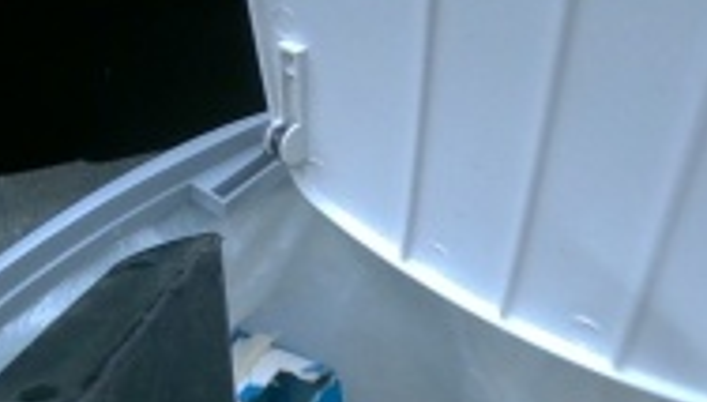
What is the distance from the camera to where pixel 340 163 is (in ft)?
0.755

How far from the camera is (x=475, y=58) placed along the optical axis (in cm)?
18.8

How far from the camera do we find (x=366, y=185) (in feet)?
0.749

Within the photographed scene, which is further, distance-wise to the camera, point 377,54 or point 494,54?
point 377,54

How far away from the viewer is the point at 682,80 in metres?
0.158

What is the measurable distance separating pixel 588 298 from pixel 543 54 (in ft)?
0.208

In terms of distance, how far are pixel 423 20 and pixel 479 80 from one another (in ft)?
0.063

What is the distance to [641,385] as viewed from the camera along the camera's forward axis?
19.7cm

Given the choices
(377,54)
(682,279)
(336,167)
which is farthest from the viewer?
(336,167)

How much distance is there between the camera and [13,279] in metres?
0.198

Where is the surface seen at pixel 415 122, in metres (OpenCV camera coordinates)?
(0.016, -0.020, 0.207)

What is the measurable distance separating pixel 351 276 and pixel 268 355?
0.118 ft

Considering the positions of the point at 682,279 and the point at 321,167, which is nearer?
the point at 682,279

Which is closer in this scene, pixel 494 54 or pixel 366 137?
pixel 494 54

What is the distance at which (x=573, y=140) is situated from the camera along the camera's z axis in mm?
181

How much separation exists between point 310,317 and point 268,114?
0.069 m

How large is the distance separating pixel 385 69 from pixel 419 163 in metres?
0.026

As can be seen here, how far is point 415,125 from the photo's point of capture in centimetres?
20.8

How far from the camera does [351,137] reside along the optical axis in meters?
0.223

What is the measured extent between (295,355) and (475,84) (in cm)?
11.6

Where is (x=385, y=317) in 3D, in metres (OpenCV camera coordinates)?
(0.011, 0.038, 0.267)

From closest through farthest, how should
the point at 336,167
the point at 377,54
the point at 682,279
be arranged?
the point at 682,279 < the point at 377,54 < the point at 336,167

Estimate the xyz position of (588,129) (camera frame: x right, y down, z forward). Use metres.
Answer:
(0.052, -0.016, 0.178)
